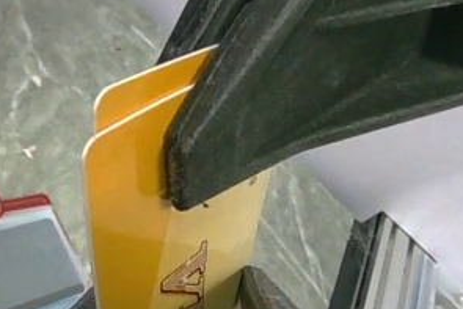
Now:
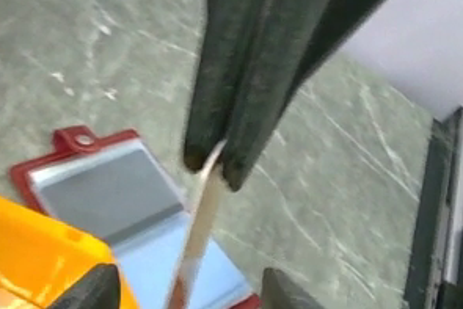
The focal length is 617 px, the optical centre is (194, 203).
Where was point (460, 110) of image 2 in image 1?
[381, 215]
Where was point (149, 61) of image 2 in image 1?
[77, 122]
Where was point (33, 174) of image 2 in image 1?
out of view
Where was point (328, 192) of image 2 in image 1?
hidden
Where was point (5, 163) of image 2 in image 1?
out of view
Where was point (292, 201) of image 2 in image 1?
hidden
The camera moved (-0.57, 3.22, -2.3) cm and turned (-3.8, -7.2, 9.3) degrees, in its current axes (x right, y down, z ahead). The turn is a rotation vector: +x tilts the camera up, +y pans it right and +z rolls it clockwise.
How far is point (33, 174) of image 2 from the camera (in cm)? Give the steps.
Same point in image 1: out of view, so can't triangulate
Estimated depth ≈ 38.4 cm
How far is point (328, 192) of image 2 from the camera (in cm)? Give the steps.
Same point in image 1: hidden, so can't triangulate
Estimated depth ≈ 52.0 cm
